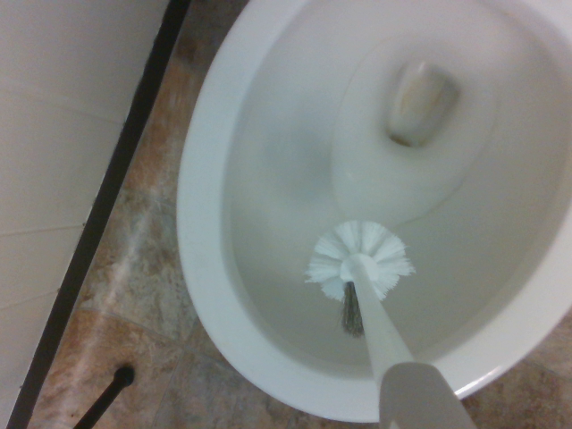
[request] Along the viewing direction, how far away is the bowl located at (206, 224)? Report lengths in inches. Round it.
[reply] Estimated at 18 in.
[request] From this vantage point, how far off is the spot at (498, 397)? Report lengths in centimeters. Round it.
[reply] 83 cm, roughly.
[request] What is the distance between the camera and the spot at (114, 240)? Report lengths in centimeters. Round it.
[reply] Roughly 89 cm.
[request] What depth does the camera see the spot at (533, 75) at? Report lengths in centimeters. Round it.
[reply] Roughly 51 cm.
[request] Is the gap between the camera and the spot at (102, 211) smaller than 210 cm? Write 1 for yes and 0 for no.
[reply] 1
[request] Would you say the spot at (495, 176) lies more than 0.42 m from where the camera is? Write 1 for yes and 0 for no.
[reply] 1
